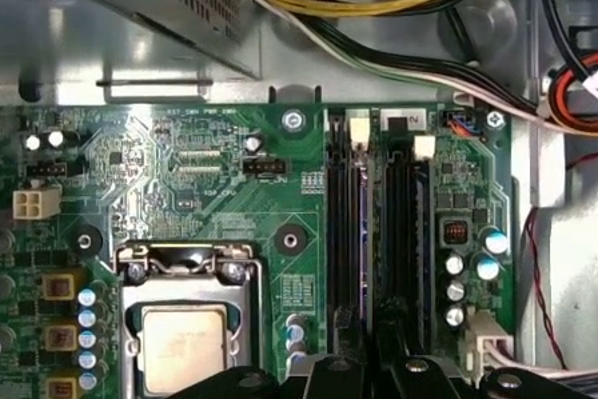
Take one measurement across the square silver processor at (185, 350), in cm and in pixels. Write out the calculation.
True size: about 3.0 cm
Opposite edges: (140, 350), (226, 350)
Size in pixels = 226 - 140 = 86 px
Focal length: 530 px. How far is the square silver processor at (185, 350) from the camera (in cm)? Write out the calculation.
Distance from the camera = focal length * true size / size in pixels = 530 * 3.0 / 86 = 18.5 cm
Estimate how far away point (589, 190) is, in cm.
20.5
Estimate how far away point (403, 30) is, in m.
0.199
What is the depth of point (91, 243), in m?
0.191
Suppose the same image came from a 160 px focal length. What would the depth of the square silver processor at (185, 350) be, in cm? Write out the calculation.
Distance from the camera = focal length * true size / size in pixels = 160 * 3.0 / 86 = 5.6 cm
